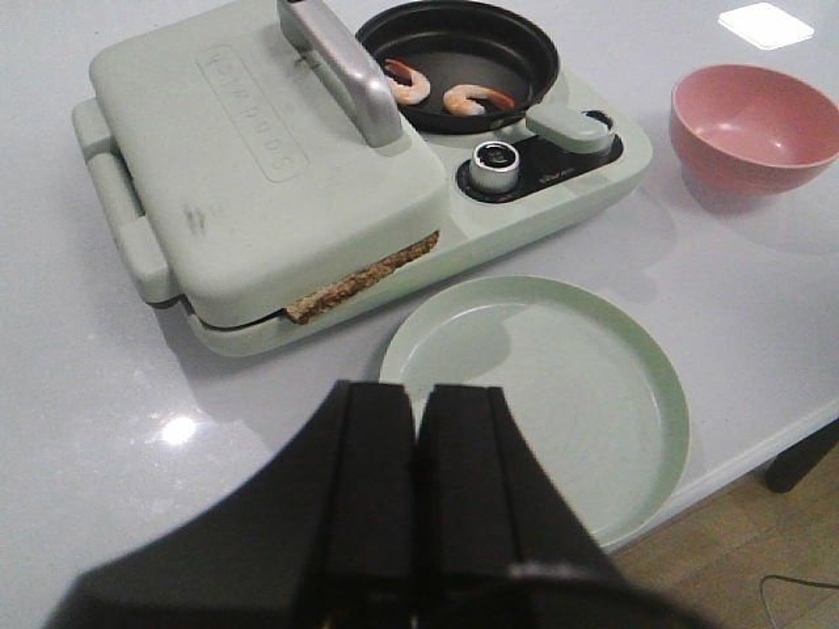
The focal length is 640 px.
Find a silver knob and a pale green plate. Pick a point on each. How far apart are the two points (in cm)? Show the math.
Silver knob: at (493, 167), depth ≈ 43.0 cm
Pale green plate: at (593, 389), depth ≈ 40.7 cm
Offset in the image plane ≈ 15.7 cm
Depth offset = 43.0 - 40.7 = 2.3 cm
Straight-line distance = √(offset in the image plane² + depth offset²) = √(15.7² + 2.3²) = 15.9 cm
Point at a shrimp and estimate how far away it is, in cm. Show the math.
Pixel: (462, 104)
Opposite edges: (443, 99), (513, 99)
Apparent size = 513 - 443 = 70 px
Real size ≈ 5.5 cm
Distance from the camera = focal length · real size / apparent size = 640 · 5.5 / 70 = 50.3 cm
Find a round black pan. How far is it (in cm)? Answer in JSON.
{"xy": [459, 42], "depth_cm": 56.4}
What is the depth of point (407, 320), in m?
0.416
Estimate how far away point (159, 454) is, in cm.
38.1
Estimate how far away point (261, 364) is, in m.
0.419
